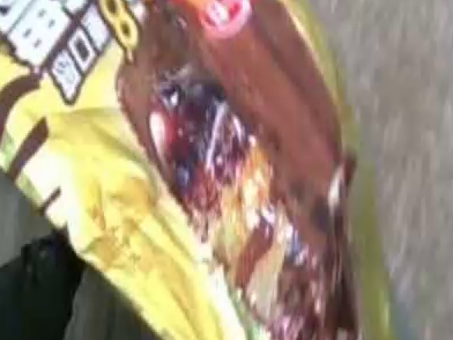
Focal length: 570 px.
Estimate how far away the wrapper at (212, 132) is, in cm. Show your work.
Physical size: about 7.1 cm
Edge pixels: (70, 240), (326, 48)
Apparent size = sqrt((326 - 70)^2 + (240 - 48)^2) = 320 px
Distance = focal length * physical size / apparent size = 570 * 7.1 / 320 = 12.6 cm
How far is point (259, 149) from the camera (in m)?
0.125
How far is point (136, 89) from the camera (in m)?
0.119
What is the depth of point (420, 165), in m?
0.183
